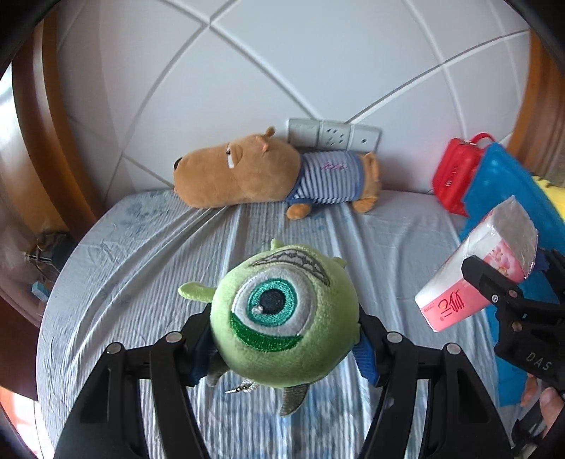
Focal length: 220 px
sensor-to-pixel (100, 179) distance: 19.8 inches
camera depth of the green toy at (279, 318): 2.9 inches
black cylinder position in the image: Not in the image
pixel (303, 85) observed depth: 16.1 inches
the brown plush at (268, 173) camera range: 16.1 inches
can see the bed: Yes
